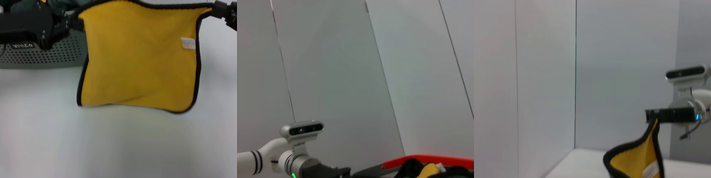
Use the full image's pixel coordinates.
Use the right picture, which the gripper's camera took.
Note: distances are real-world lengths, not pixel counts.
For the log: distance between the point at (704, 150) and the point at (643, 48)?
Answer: roughly 43.0 centimetres
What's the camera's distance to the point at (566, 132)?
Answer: roughly 84.8 centimetres
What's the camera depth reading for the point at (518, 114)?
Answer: roughly 55.3 centimetres
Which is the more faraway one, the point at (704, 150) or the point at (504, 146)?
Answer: the point at (704, 150)
